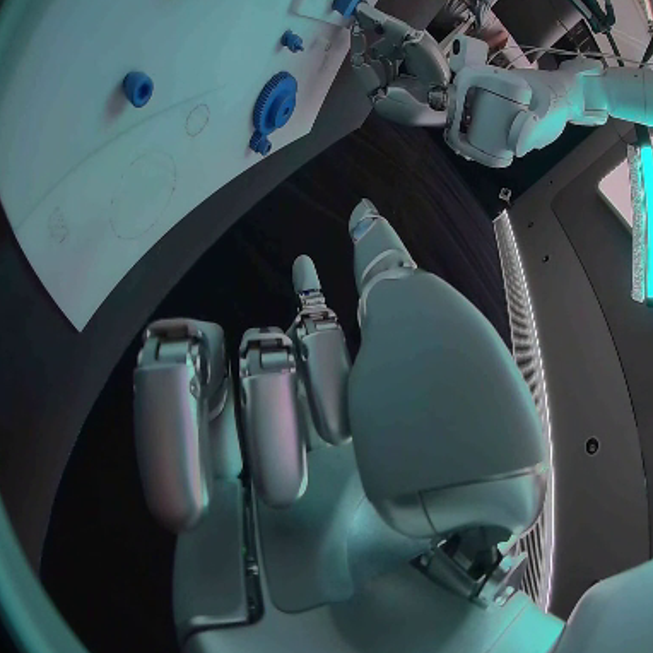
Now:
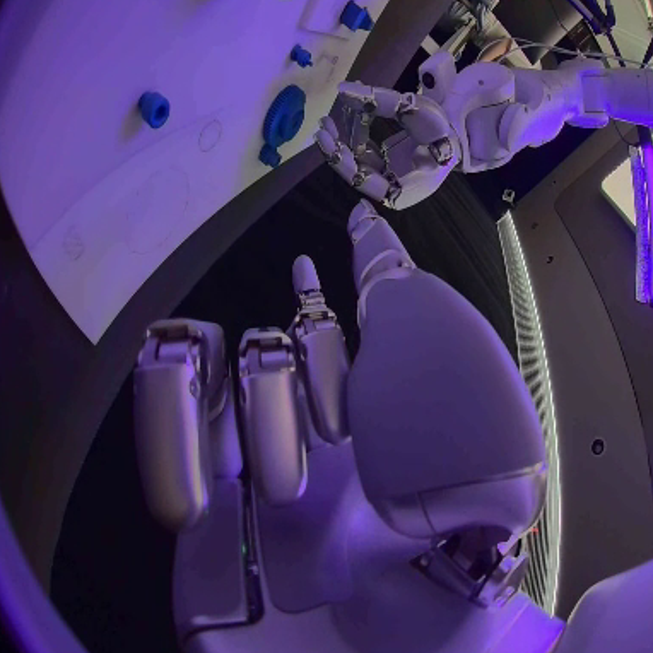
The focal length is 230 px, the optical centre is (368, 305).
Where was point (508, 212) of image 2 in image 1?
[505, 211]
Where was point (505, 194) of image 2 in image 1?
[501, 192]
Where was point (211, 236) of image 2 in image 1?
[200, 225]
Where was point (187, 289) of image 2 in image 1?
[176, 278]
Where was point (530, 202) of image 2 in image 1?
[527, 201]
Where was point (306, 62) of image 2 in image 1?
[298, 47]
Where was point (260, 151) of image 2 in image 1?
[250, 138]
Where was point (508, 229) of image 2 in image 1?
[505, 229]
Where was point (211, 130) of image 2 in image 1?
[198, 114]
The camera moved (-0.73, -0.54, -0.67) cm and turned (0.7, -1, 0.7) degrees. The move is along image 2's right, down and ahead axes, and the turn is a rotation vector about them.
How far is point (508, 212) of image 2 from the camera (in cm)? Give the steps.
Match in image 1: (505, 211)
Lens distortion: too large to triangulate
Depth by eye: about 237.6 cm
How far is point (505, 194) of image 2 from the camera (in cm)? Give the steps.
Match in image 1: (501, 192)
Lens distortion: too large to triangulate
Depth by eye: about 229.2 cm
